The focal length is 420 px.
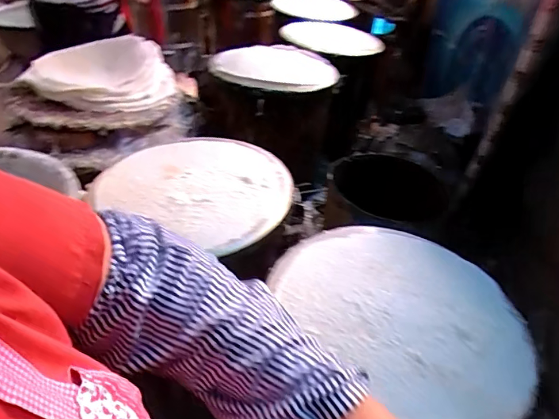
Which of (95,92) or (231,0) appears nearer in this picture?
(95,92)

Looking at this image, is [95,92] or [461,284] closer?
[461,284]

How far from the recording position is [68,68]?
3.961ft

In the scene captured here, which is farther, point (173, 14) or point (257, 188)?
point (173, 14)

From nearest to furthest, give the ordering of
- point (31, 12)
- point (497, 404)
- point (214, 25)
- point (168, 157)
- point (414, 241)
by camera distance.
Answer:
point (497, 404), point (414, 241), point (168, 157), point (31, 12), point (214, 25)

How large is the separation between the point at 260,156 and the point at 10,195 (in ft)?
2.20

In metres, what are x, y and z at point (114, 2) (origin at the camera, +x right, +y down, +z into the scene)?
(-0.622, -0.779, 1.587)

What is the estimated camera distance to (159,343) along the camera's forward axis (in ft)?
1.04

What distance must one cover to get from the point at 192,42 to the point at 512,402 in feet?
7.35

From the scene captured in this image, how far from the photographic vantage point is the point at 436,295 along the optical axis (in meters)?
0.62

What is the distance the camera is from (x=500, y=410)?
1.649 feet

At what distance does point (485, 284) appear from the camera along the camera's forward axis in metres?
0.66

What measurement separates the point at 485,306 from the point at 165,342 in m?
0.49

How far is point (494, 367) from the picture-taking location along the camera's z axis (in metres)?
0.54

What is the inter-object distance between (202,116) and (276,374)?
1.16 metres

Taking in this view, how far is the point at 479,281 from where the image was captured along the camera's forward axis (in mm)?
666

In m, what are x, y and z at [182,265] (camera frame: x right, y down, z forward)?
(-0.077, 0.044, 0.335)

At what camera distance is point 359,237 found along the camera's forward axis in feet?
2.38

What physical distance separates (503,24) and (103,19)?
148.3 cm

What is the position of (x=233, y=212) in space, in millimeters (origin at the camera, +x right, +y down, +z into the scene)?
(-81, 6, 739)

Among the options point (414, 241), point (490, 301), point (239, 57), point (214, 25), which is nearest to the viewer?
point (490, 301)

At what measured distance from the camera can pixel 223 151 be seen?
919 millimetres

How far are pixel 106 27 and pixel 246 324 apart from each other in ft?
5.76
